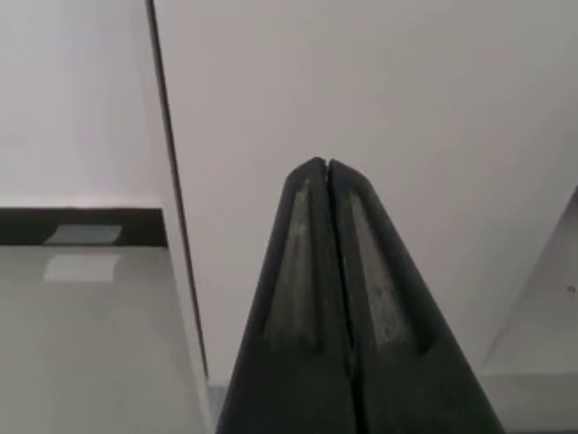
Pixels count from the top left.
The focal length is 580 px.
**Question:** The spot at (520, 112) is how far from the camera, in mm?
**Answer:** 255

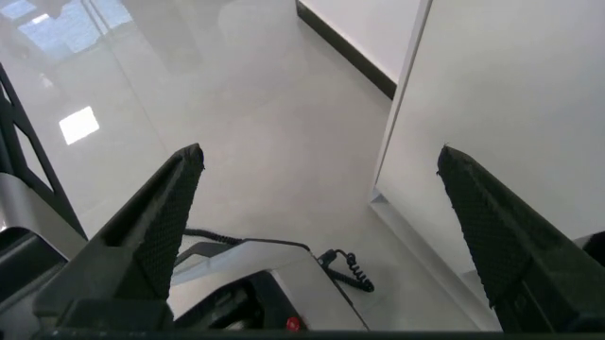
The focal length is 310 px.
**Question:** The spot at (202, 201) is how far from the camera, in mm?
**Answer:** 629

